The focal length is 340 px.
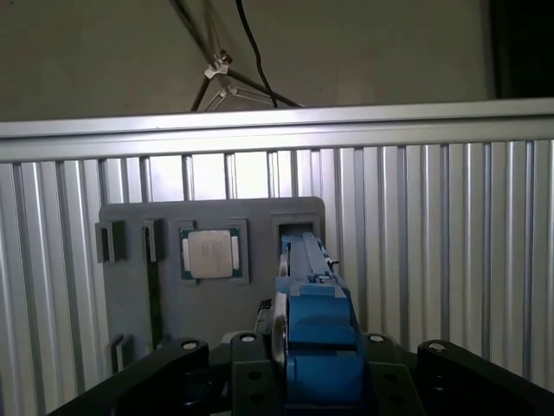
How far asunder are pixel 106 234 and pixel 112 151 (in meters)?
0.078

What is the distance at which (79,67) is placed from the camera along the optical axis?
111.2 centimetres

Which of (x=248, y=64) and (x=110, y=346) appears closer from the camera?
(x=110, y=346)

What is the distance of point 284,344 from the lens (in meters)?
0.114

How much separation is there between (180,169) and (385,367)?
10.37 inches

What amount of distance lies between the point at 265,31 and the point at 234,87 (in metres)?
0.265

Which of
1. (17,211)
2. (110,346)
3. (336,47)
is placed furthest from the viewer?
(336,47)

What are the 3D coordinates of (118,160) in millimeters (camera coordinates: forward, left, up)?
(314, 146, 48)

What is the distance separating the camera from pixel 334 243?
31.8 cm

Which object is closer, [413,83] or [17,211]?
[17,211]

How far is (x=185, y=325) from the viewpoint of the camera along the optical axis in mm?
316

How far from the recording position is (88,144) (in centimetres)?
31.3

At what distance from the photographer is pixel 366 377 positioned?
95 mm

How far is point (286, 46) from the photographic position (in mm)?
1086

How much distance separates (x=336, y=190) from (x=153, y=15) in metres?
1.098

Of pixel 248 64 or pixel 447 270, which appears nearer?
pixel 447 270

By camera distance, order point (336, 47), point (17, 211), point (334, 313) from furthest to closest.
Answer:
point (336, 47) → point (17, 211) → point (334, 313)

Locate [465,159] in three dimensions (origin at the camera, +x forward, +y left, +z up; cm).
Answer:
(31.7, -17.6, 5.0)

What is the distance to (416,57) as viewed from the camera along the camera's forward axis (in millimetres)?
1090

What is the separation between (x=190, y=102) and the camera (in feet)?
3.648

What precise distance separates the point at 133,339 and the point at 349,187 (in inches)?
9.62

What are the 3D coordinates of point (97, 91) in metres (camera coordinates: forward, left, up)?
(1.114, 0.587, 0.398)

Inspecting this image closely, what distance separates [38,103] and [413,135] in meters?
1.253
